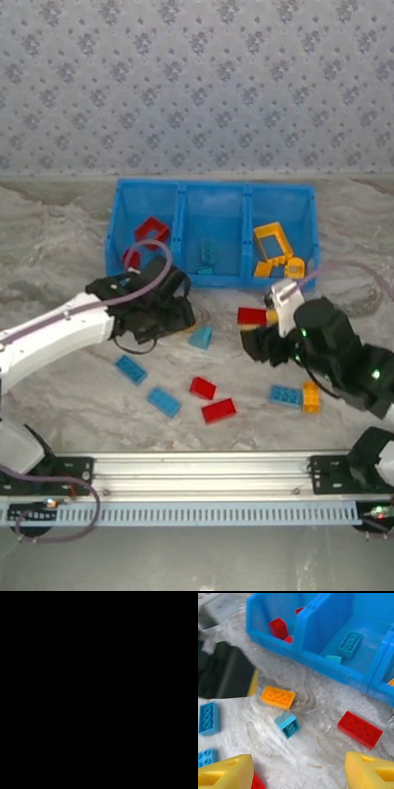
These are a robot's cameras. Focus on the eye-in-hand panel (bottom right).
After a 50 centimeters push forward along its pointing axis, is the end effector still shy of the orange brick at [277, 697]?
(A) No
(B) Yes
(A)
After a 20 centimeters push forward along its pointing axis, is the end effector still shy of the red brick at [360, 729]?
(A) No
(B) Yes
(A)
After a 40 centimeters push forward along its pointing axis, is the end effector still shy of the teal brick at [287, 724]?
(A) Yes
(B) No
(B)
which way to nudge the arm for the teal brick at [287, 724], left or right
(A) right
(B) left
(B)
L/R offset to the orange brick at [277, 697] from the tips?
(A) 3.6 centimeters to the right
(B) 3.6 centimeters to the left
(B)
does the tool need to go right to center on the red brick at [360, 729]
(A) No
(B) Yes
(B)
